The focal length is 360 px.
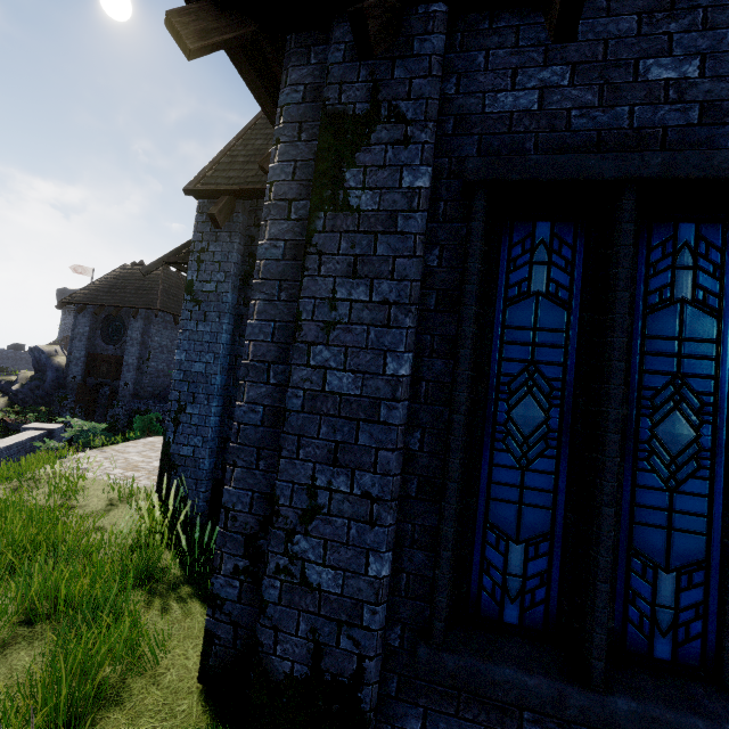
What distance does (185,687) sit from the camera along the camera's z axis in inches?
123

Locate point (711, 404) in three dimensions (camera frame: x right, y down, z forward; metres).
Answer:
(2.49, 0.29, 2.62)

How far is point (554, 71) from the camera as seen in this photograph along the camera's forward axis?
294 cm

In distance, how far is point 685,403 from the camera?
8.70ft

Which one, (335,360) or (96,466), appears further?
(96,466)

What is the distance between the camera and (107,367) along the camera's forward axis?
21953 mm

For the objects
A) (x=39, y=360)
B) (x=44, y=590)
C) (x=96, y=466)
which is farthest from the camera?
(x=39, y=360)

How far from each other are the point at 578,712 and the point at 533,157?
3887 mm

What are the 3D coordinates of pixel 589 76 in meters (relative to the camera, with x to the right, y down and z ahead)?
(1.78, -2.27, 2.88)

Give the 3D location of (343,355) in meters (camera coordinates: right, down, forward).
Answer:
(-0.17, -0.07, 2.89)

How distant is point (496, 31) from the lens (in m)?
3.07

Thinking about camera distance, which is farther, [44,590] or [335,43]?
[44,590]

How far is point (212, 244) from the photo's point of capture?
6.73m

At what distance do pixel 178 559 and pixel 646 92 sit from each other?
22.4 ft

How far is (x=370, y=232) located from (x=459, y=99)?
1.42m

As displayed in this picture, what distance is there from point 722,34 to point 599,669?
182 inches

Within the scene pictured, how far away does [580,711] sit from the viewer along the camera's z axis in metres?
2.40

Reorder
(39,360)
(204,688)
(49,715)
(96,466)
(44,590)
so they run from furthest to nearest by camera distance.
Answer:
(39,360)
(96,466)
(44,590)
(204,688)
(49,715)

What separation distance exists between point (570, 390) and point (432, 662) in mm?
2243

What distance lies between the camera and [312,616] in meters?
2.76

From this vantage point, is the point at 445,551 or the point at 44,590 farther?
the point at 44,590

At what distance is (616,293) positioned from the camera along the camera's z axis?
2611 millimetres

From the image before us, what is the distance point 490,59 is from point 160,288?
23178 mm
